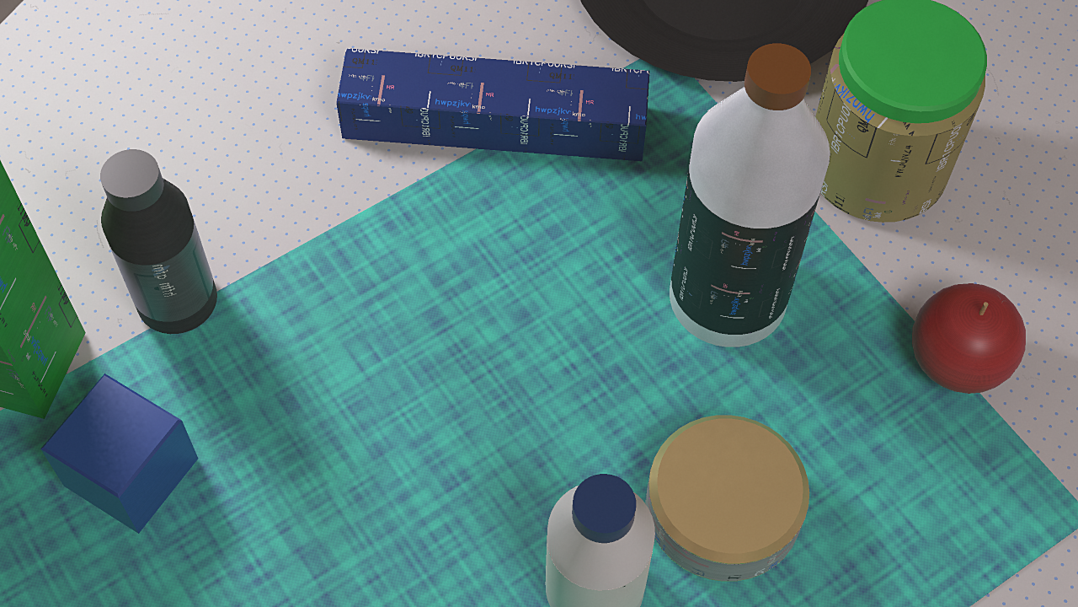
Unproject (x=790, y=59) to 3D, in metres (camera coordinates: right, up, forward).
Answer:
(0.119, 0.115, 0.761)

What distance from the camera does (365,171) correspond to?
98.7 cm

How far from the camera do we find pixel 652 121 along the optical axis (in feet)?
3.30

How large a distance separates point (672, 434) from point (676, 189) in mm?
182

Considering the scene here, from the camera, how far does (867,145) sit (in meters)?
0.91

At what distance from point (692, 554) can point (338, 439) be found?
209mm

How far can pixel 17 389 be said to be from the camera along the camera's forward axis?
2.861ft

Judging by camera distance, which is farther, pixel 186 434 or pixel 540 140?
pixel 540 140

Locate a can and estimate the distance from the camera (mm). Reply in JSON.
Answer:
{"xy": [727, 497], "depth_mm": 845}

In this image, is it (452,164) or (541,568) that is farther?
(452,164)

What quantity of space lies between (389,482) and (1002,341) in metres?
0.34

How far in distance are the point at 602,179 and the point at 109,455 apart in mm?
339

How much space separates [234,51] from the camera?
103.2 cm

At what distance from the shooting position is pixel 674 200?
3.208 feet

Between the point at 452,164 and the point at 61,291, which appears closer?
the point at 61,291

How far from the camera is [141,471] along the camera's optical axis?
83.3 centimetres

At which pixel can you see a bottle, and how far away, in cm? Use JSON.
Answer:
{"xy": [749, 203], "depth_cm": 79.8}

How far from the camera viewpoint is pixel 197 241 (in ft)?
2.90

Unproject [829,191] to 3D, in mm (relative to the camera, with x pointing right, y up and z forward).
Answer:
(175, 67, 964)
